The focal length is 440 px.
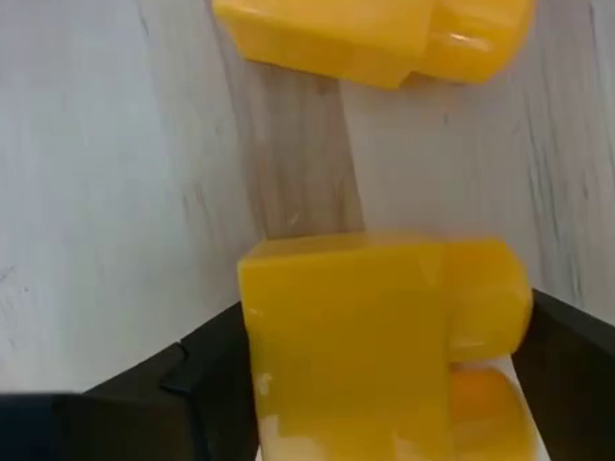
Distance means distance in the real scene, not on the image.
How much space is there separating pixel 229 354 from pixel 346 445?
30 millimetres

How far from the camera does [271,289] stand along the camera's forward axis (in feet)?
0.259

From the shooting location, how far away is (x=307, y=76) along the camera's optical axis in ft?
0.346

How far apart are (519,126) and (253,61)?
0.219 feet

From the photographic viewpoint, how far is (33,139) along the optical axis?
111mm

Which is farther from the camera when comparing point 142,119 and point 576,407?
point 142,119

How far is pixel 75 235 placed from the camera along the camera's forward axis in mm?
113

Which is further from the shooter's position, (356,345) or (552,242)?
(552,242)

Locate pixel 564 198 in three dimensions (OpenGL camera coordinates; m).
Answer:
(0.065, 0.008, -0.105)

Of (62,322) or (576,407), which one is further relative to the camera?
(62,322)

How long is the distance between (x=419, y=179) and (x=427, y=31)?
38 mm

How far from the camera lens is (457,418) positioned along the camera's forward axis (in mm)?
86

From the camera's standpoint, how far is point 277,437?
0.082 metres

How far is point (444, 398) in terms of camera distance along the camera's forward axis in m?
0.080

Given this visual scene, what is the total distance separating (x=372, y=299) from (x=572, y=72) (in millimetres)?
78

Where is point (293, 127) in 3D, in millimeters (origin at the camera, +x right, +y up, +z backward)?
(-3, 25, -107)

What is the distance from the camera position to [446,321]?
0.080m
